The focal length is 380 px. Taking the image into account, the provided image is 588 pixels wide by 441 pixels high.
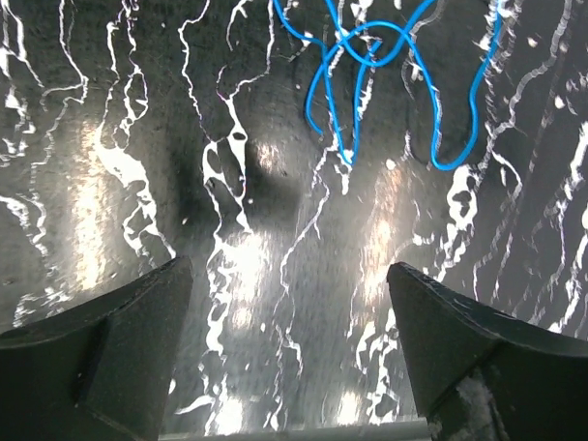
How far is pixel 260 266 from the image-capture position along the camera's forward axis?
23.3 centimetres

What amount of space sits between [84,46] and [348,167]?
15.3 cm

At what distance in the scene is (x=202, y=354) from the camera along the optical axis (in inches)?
9.34

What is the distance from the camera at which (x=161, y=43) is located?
19.0 centimetres

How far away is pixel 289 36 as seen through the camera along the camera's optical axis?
0.206 meters

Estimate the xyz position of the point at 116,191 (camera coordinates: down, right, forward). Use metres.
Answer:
(-0.015, -0.095, 0.202)

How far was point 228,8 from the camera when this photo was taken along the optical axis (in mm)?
195

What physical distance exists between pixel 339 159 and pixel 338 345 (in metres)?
0.129

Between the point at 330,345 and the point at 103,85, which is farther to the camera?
the point at 330,345

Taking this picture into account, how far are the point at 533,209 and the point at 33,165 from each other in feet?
1.063

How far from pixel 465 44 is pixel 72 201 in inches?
9.76

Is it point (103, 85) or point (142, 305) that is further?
point (103, 85)

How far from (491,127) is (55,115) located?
0.261 metres

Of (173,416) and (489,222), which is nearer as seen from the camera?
(173,416)

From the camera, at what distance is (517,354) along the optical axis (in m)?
0.068

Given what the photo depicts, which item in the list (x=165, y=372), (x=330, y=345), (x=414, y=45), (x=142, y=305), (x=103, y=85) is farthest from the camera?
(x=330, y=345)

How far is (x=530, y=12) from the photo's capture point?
0.787 feet

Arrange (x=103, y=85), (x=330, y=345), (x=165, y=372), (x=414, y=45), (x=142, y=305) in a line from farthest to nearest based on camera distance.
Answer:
1. (x=330, y=345)
2. (x=414, y=45)
3. (x=103, y=85)
4. (x=165, y=372)
5. (x=142, y=305)

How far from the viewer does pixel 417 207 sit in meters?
0.252

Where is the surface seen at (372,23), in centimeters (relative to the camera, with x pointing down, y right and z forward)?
(-11.3, 4.5, 21.4)

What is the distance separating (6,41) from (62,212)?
0.083m

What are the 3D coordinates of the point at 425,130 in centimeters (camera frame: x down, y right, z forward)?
(-5.8, 8.4, 24.0)

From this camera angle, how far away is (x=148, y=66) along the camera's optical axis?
7.54 inches
